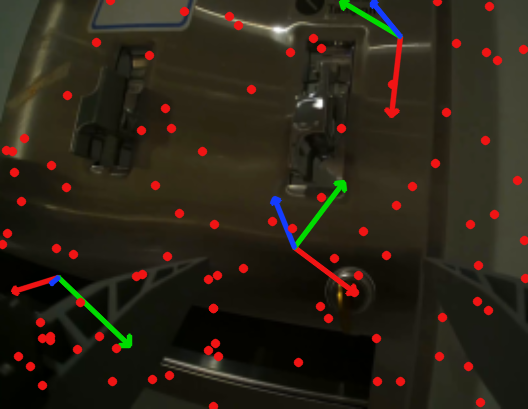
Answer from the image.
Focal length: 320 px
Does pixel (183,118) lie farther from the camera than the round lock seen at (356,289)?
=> Yes
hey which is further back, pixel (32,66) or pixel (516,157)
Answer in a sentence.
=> Of pixel (32,66) and pixel (516,157), the camera is farther from pixel (32,66).
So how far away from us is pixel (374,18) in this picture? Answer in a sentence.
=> The distance between the lens and pixel (374,18) is 15.1 centimetres.
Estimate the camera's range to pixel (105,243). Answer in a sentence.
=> From the lens, pixel (105,243) is about 17.3 centimetres away.
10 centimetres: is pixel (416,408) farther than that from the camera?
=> Yes
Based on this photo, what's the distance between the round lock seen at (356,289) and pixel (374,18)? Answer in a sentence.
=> The round lock seen at (356,289) and pixel (374,18) sit about 14.1 centimetres from each other.
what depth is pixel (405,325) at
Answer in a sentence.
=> From the viewpoint of this photo, pixel (405,325) is 13.8 centimetres away.
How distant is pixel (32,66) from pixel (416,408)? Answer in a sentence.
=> Pixel (32,66) lies at a distance from pixel (416,408) of about 35.0 centimetres.
